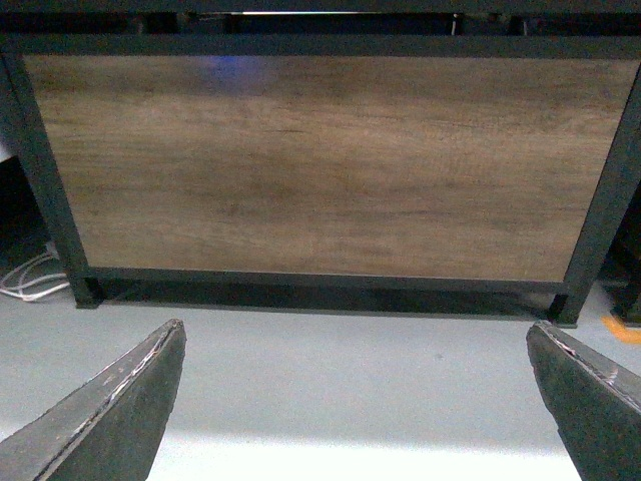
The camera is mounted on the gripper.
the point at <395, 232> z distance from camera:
752 millimeters
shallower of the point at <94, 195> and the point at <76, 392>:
the point at <76, 392>
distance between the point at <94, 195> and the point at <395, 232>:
569 millimeters
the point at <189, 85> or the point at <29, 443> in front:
the point at <29, 443>
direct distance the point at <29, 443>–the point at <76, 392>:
11 millimeters
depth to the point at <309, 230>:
759 millimeters
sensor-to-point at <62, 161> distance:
710 millimeters
